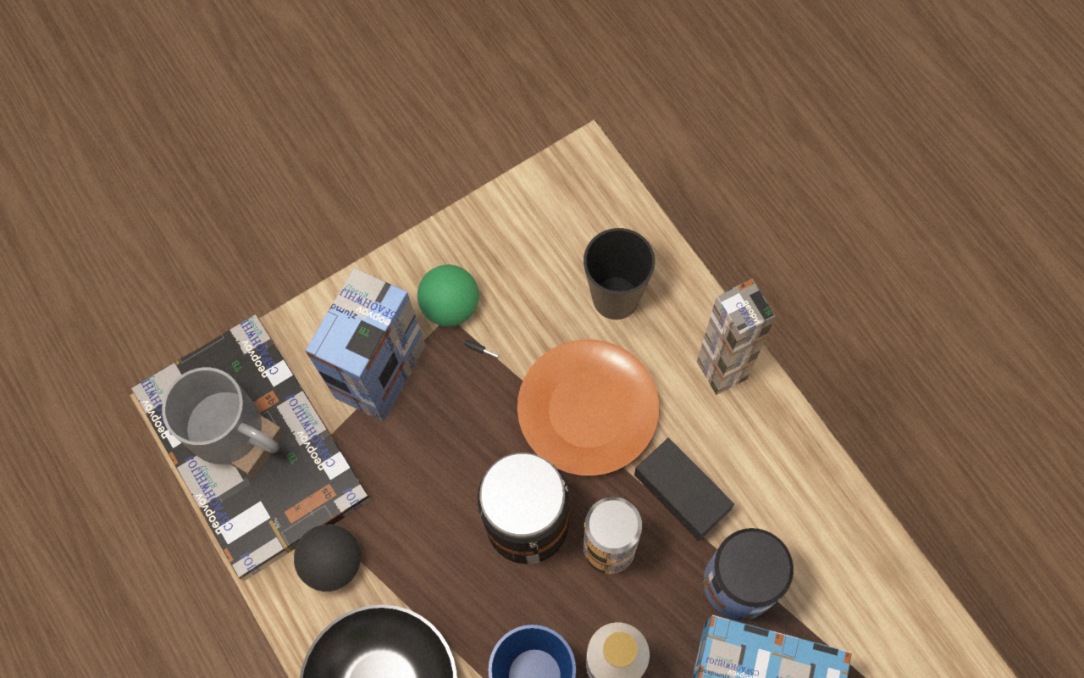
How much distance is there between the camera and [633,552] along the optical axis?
1207mm

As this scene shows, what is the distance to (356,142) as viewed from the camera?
216.3 centimetres

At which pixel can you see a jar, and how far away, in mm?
[524,508], 1143 mm

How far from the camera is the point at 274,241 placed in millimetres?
2104

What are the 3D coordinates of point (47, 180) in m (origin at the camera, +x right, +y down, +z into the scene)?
(-0.859, -0.274, 2.152)

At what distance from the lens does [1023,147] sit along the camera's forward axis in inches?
83.86

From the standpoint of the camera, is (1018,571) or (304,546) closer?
(304,546)

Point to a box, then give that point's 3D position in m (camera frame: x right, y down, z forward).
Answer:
(734,336), at (0.180, -0.003, 1.160)

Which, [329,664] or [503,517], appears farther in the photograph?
[329,664]

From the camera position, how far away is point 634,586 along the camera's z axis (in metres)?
1.262

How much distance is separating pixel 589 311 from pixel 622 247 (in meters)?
0.090

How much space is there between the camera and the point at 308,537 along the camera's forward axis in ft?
4.026

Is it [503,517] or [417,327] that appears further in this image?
[417,327]

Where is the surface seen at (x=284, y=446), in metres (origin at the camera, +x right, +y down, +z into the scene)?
(-0.269, 0.112, 1.296)

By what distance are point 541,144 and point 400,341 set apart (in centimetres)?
97.2

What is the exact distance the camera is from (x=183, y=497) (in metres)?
1.962

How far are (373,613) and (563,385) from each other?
1.014 feet

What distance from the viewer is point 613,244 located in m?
1.304

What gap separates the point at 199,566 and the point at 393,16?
1024mm
